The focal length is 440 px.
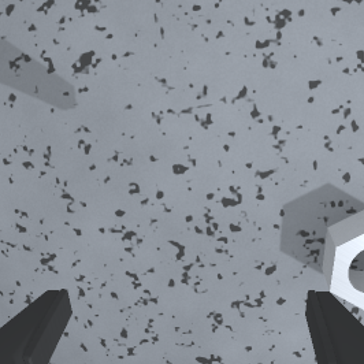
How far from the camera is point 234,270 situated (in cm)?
17.1

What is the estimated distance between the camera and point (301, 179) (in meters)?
0.156

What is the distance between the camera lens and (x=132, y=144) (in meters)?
0.159

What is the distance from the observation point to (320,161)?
15.2 cm

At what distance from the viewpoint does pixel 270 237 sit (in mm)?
164

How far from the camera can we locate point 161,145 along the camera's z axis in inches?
6.21

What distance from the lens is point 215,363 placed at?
188mm

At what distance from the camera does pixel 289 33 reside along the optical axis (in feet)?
0.458
